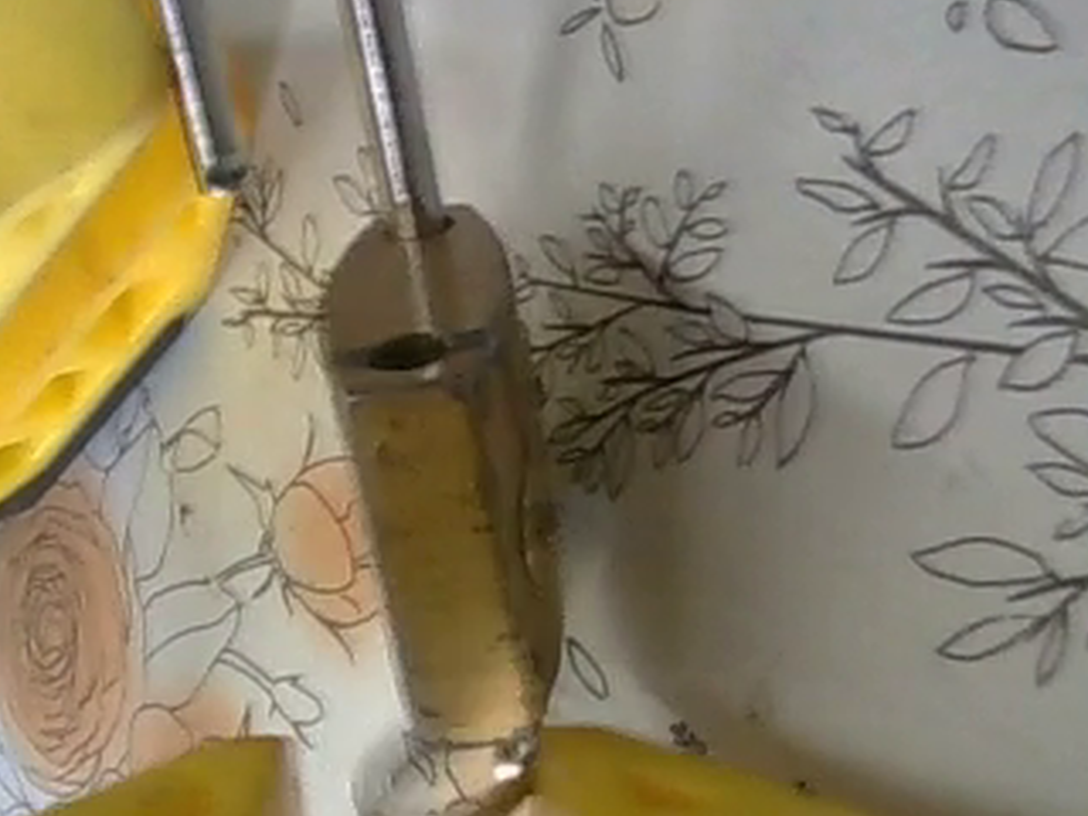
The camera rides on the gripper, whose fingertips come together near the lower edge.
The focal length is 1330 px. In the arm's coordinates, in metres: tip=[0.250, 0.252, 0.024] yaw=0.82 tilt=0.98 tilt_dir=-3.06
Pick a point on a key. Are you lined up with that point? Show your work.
Key: pixel (440, 797)
Where the gripper would land if lowered straight down: (433, 795)
Gap right in the image ≈ -0.014 m
Gap up in the image ≈ -0.004 m
Image right, in the arm's axes = (cos(yaw), sin(yaw)) = (cos(0.82), sin(0.82)) = (0.682, 0.731)
Image up, in the arm's axes = (-sin(yaw), cos(yaw)) = (-0.731, 0.682)
Move = gap right × image right + gap up × image up = -0.014 × (0.682, 0.731) + (-0.004) × (-0.731, 0.682) = (-0.007, -0.013) m
Goal = tip + move = (0.250, 0.252) + (-0.007, -0.013) = (0.243, 0.239) m
Length of the move = √((-0.007)² + (-0.013)²) = 0.015 m
Lined up (within 0.02 m)? 0.015 < 0.02, so yes
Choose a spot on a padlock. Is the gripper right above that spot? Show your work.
Padlock: pixel (450, 498)
Where the gripper would land if lowered straight down: (433, 795)
Gap right in the image ≈ 0.010 m
Gap up in the image ≈ 0.022 m
Image right, in the arm's axes = (cos(yaw), sin(yaw)) = (cos(0.82), sin(0.82)) = (0.682, 0.731)
Image up, in the arm's axes = (-sin(yaw), cos(yaw)) = (-0.731, 0.682)
Move = gap right × image right + gap up × image up = 0.010 × (0.682, 0.731) + 0.022 × (-0.731, 0.682) = (-0.009, 0.022) m
Goal = tip + move = (0.250, 0.252) + (-0.009, 0.022) = (0.241, 0.274) m
Length of the move = √((-0.009)² + 0.022²) = 0.024 m
Lined up (within 0.02 m)? 0.024 ≥ 0.02, so no
